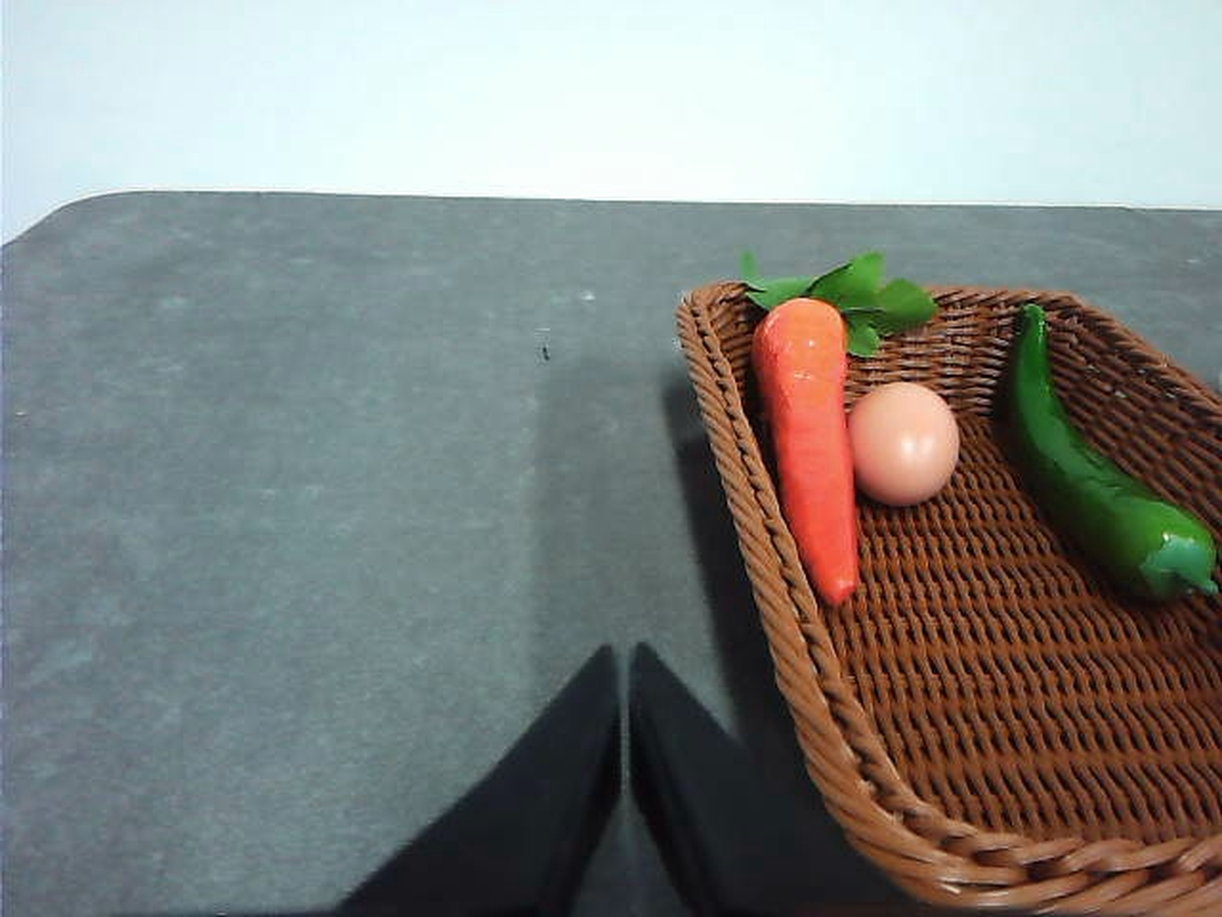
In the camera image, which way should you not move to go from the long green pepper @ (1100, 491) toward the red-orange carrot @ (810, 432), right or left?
right

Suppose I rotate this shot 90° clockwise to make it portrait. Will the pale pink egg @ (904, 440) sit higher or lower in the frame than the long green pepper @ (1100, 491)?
higher

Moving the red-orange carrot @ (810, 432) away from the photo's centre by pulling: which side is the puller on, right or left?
right

